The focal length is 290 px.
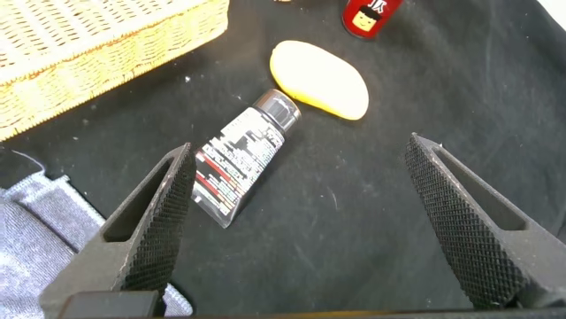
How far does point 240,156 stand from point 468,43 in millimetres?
439

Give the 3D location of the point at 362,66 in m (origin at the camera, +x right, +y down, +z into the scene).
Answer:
(0.112, -0.122, 0.378)

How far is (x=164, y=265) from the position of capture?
87 millimetres

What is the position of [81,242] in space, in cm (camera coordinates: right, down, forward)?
(-15.3, 6.5, 22.1)

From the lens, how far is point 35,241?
0.663ft

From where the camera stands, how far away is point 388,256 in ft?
0.979

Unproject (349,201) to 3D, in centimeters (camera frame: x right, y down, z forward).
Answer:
(7.7, 4.6, 30.7)

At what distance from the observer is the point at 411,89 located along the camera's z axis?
390 mm

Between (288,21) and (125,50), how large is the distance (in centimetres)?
20.6

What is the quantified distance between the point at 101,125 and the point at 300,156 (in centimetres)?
19.4

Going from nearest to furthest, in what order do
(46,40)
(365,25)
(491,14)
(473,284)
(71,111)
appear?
(473,284) → (46,40) → (71,111) → (365,25) → (491,14)

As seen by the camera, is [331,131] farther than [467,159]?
No

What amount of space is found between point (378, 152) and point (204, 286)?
23.5 centimetres

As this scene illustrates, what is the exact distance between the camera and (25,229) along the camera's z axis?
202mm

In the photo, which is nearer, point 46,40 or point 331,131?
point 46,40

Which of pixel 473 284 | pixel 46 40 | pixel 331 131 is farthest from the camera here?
pixel 331 131

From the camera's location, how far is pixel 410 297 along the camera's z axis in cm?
28.9

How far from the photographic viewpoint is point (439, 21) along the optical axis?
460mm

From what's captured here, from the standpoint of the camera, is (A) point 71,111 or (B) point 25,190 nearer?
(B) point 25,190

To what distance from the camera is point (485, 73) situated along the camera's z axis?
450mm

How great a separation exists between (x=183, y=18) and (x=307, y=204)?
0.709 ft

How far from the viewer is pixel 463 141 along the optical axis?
0.387m

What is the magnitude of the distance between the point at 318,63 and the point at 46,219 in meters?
0.282
